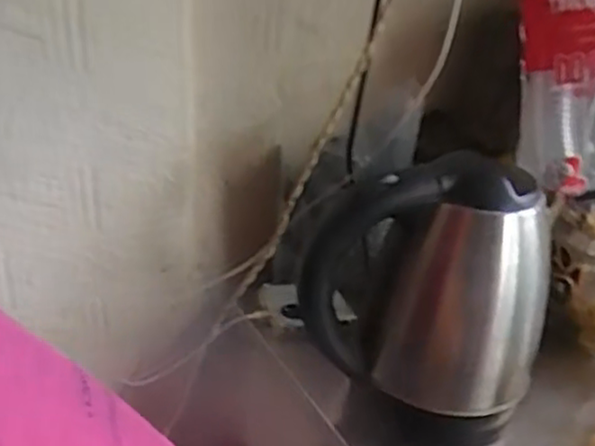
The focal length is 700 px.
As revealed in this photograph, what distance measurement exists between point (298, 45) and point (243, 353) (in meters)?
0.347

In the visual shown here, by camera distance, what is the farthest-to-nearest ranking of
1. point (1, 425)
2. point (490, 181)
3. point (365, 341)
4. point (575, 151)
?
point (575, 151) > point (365, 341) > point (490, 181) > point (1, 425)

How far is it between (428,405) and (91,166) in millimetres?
388

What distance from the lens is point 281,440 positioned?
776 millimetres

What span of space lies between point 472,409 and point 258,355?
0.832ft

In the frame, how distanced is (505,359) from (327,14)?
0.425 meters

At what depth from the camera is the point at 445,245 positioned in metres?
0.572

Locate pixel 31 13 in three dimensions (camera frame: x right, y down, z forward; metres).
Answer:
(-0.235, -0.182, 0.609)

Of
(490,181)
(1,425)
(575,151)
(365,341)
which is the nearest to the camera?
(1,425)

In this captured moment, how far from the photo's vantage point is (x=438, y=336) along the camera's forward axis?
1.951 feet

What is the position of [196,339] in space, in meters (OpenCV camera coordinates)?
(-0.114, 0.132, 0.767)

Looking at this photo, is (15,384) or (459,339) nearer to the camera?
(15,384)

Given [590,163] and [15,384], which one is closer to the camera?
[15,384]

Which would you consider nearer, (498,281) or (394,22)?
(498,281)

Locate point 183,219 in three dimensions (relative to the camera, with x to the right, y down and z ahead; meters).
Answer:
(-0.130, -0.002, 0.781)

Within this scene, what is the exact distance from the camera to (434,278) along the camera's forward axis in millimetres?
585

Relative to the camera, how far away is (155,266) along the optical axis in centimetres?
77.1

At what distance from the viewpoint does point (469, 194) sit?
0.553 m

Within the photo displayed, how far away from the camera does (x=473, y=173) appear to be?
1.808ft

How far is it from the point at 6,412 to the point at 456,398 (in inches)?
19.20

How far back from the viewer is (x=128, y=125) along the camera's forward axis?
2.198 feet

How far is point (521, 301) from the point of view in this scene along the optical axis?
559 mm

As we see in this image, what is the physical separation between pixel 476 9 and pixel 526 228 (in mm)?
311
